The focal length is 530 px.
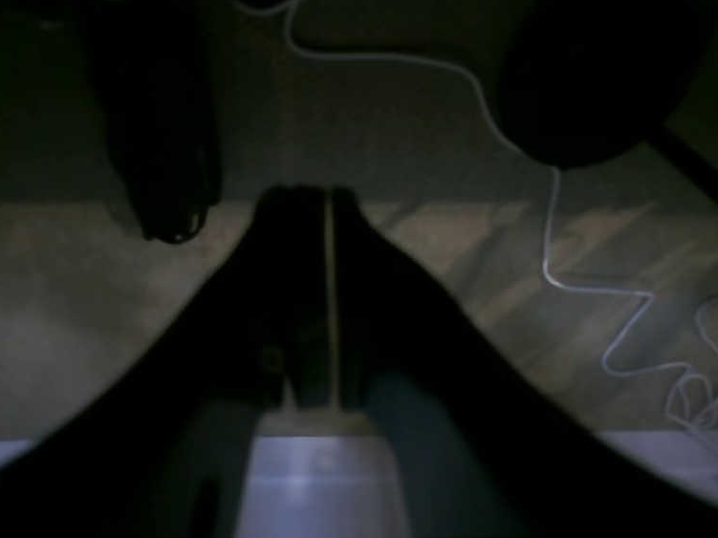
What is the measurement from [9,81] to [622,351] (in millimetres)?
1016

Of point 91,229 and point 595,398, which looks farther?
point 595,398

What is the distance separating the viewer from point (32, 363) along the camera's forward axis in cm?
80.3

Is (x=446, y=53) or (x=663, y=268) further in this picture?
(x=663, y=268)

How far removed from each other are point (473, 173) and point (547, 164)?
9.5cm

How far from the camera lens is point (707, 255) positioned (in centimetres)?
85.0

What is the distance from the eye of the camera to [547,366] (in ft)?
3.177

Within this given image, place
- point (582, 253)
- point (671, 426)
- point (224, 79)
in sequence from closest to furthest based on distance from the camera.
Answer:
point (224, 79)
point (582, 253)
point (671, 426)

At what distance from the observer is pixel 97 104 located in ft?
1.885

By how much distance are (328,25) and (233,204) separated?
0.251 meters

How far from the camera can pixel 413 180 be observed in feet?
2.274

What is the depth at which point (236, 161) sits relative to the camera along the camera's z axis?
64.0cm

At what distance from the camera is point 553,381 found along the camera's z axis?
99.9cm

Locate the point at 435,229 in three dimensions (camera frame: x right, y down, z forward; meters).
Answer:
(0.106, -0.055, 0.747)

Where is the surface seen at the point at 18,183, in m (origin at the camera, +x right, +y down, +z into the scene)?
(-0.419, -0.105, 0.618)

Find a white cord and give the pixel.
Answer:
(592, 291)

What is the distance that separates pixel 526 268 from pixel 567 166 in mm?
173

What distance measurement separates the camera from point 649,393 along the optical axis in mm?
1063
